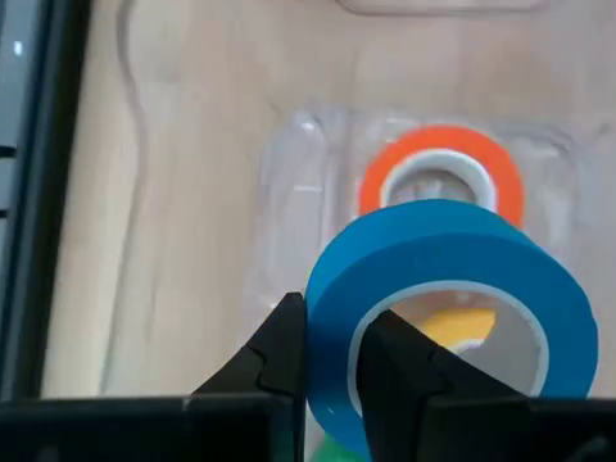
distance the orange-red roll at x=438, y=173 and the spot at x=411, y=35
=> About 70 millimetres.
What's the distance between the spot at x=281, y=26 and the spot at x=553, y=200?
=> About 155 millimetres.
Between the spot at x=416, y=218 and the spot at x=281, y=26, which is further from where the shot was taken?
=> The spot at x=281, y=26.
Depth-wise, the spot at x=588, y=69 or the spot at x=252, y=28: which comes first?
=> The spot at x=588, y=69.
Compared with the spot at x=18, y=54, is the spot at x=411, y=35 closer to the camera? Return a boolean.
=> True
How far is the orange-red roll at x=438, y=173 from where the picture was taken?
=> About 190 millimetres.
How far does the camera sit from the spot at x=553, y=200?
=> About 182 millimetres.
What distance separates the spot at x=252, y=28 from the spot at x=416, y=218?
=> About 172 millimetres.
